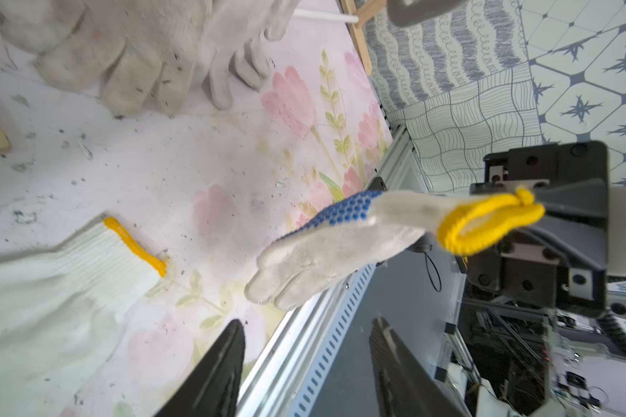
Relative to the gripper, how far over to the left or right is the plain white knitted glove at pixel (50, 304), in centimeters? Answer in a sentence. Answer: For the fingers to line up with the plain white knitted glove at pixel (50, 304), the hand should shift 20.4 cm left.
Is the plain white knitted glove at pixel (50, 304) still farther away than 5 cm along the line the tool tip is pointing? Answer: yes
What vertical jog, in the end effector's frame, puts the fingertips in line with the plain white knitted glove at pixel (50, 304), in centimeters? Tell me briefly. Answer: The gripper should go 7.0 cm down.
